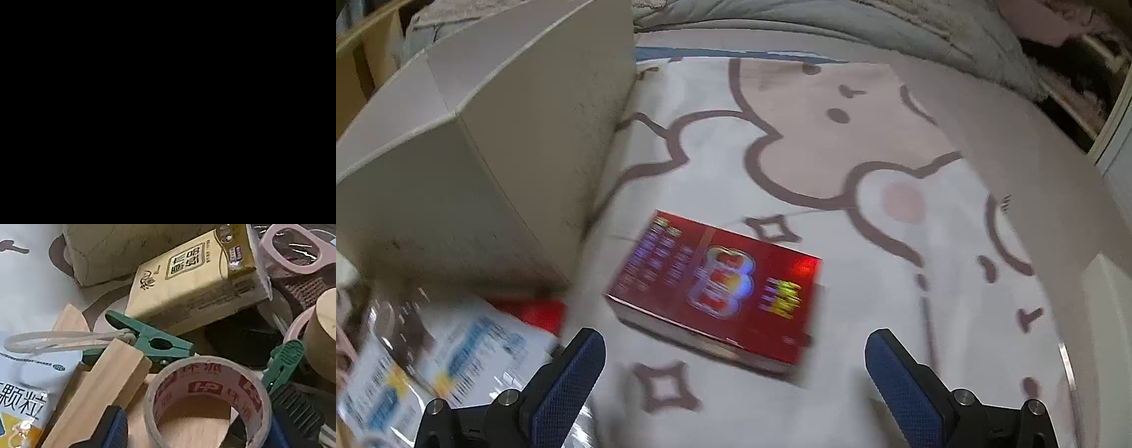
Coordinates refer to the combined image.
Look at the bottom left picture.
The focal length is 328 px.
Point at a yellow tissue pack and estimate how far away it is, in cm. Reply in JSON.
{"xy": [196, 275], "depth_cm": 15.3}
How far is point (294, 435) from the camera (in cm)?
9.5
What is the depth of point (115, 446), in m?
0.10
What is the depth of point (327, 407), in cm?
14.6
